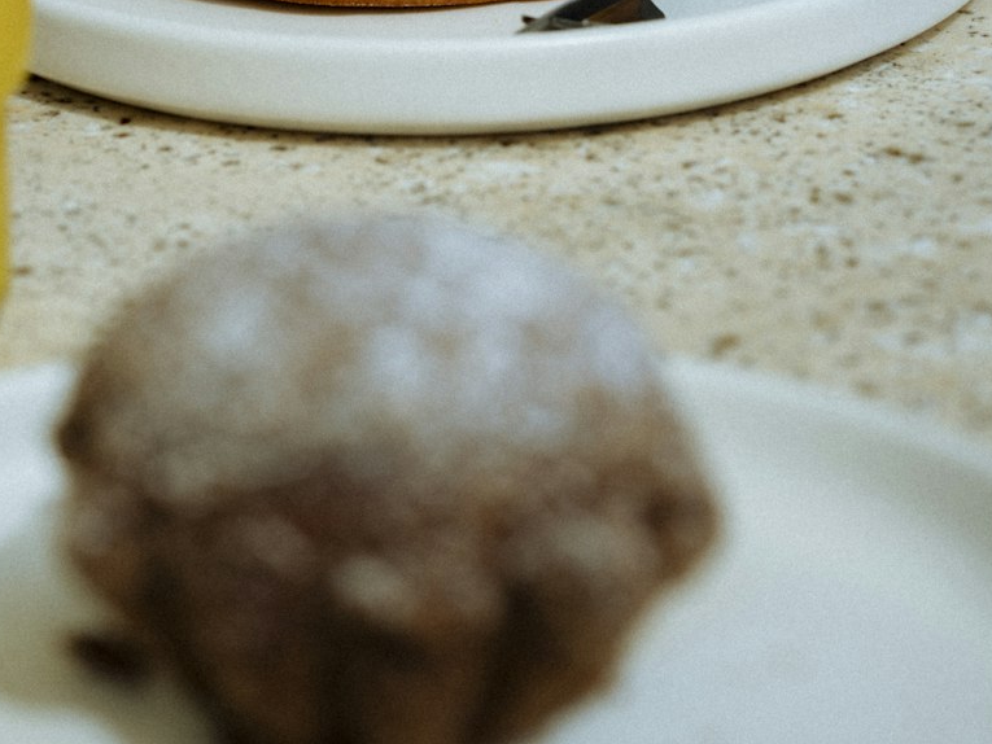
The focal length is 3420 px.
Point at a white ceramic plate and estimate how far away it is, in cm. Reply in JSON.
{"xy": [594, 70], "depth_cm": 59.7}
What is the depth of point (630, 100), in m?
0.60
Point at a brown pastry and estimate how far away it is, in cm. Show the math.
Position in the image: (379, 490)
Endpoints: (64, 455), (711, 520)
Size in pixels = sqrt((711 - 64)^2 + (520 - 455)^2) = 650 px
Real size: about 8.2 cm
Distance from the camera = focal length * real size / size in pixels = 3420 * 8.2 / 650 = 43.1 cm
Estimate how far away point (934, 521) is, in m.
0.47
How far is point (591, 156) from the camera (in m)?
0.60
